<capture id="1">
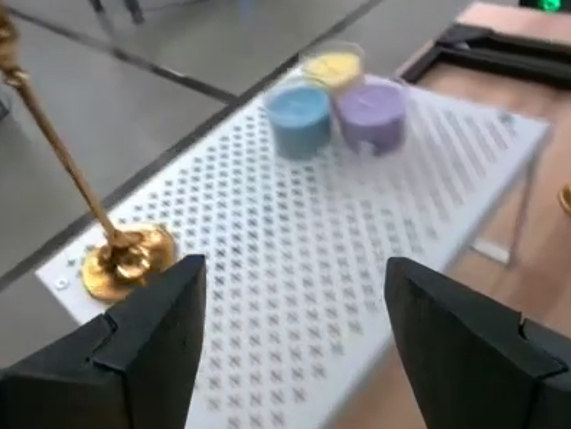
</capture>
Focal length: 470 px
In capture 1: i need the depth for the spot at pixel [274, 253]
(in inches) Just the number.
12.4
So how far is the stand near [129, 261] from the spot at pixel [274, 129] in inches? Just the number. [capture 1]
5.9
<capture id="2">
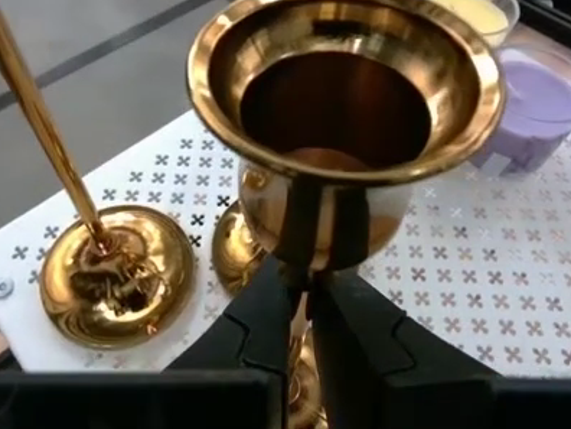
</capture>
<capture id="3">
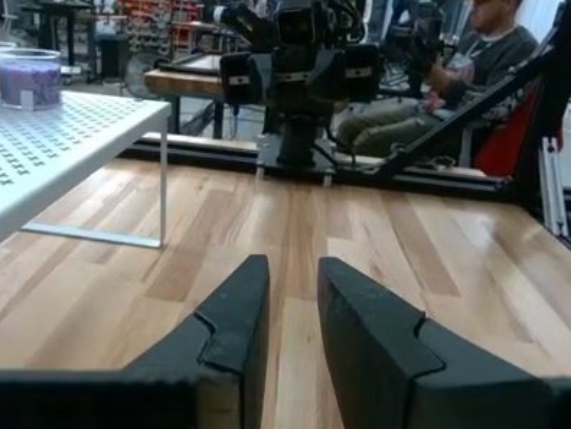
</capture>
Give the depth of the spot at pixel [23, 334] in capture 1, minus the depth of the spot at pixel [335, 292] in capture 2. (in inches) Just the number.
62.2
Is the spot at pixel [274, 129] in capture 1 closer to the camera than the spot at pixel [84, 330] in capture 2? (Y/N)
N.
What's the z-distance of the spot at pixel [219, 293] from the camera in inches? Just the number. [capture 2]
7.8
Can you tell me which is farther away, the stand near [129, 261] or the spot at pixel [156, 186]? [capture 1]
spot at pixel [156, 186]
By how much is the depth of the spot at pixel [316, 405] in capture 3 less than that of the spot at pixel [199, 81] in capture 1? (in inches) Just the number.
92.2
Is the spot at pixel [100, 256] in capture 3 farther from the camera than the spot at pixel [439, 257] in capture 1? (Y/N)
Y.
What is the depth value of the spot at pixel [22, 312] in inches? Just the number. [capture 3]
15.0
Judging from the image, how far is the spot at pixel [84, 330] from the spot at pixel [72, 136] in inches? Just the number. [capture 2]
64.6
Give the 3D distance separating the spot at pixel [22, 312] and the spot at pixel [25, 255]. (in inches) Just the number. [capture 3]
4.1
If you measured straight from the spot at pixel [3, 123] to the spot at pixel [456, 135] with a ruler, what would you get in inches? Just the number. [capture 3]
28.1
